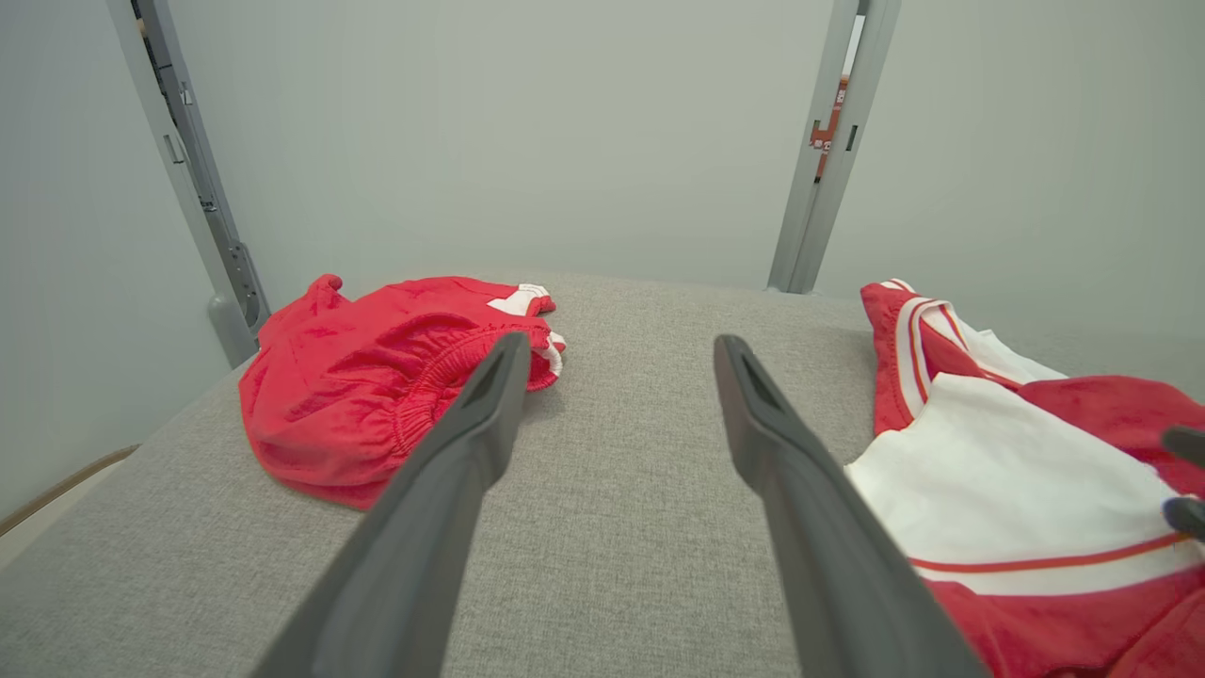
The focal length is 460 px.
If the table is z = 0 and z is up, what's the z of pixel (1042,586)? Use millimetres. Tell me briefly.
Pixel (1042,586) is 31 mm above the table.
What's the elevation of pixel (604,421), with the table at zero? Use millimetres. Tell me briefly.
Measured up from the table, pixel (604,421) is at 0 mm.
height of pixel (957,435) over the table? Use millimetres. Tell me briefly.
Relative to the table, the height of pixel (957,435) is 27 mm.
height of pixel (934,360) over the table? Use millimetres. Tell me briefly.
Measured up from the table, pixel (934,360) is at 35 mm.
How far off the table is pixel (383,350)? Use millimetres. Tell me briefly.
Measured up from the table, pixel (383,350) is at 56 mm.
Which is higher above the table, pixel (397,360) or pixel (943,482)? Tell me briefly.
The one that's higher is pixel (397,360).
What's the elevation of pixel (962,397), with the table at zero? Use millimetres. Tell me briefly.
Pixel (962,397) is 40 mm above the table.
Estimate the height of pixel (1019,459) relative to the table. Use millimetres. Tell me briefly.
Pixel (1019,459) is 32 mm above the table.
